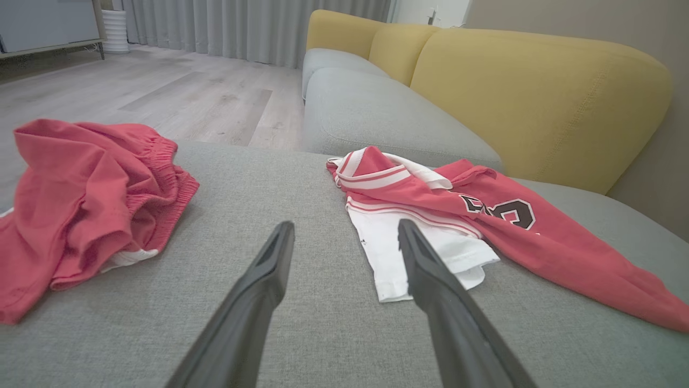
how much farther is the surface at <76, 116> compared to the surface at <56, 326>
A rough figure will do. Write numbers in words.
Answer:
one hundred four centimetres
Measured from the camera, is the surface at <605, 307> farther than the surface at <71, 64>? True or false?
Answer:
false
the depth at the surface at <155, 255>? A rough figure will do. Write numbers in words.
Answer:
twenty-one centimetres
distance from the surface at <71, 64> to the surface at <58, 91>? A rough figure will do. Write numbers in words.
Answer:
seventy-eight centimetres
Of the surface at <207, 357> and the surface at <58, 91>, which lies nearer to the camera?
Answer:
the surface at <207, 357>
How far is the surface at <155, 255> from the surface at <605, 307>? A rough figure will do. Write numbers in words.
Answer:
forty-two centimetres
